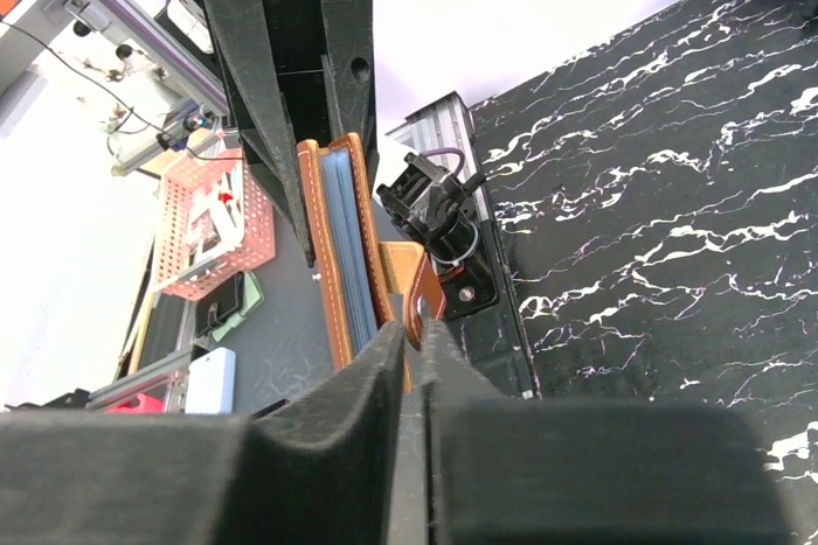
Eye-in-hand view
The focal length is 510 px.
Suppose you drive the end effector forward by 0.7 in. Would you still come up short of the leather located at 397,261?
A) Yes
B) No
A

